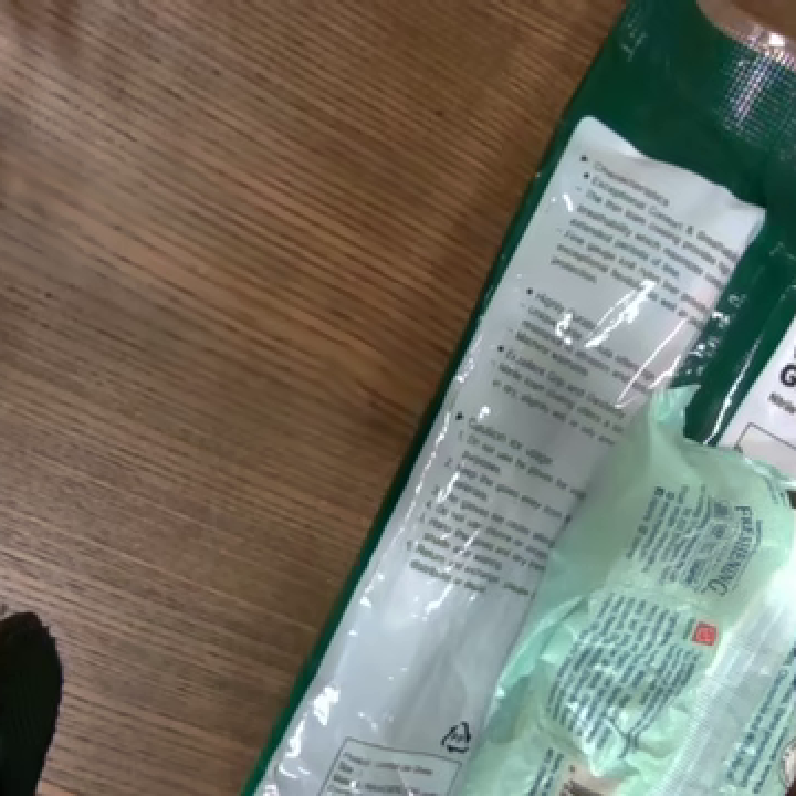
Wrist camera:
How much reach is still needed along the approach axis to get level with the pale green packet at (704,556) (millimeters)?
51
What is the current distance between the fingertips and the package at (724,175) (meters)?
0.144
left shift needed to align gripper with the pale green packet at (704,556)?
no
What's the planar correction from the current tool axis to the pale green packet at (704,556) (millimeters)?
58 to the right, 24 down
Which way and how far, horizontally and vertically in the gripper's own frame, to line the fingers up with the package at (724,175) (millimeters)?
74 to the right, 44 up
